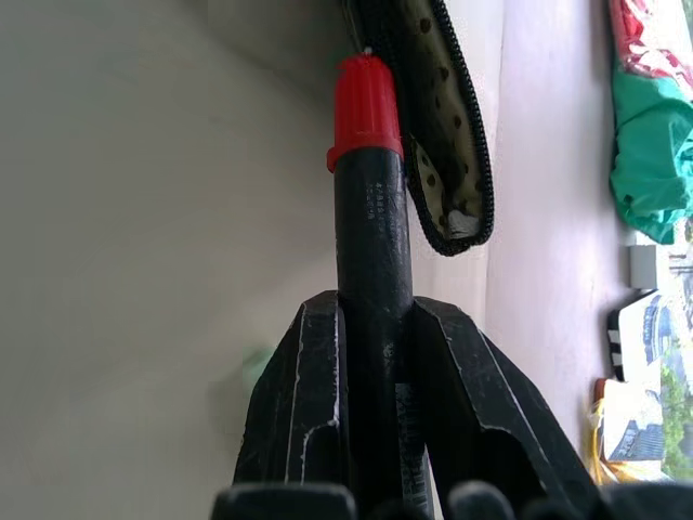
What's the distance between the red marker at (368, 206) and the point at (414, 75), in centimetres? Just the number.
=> 4.5
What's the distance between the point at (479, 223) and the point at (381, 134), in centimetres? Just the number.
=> 4.7
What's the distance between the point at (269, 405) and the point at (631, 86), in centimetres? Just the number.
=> 45.3
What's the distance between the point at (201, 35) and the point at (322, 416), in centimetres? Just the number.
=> 15.6
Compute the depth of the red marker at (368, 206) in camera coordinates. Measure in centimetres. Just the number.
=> 9.5
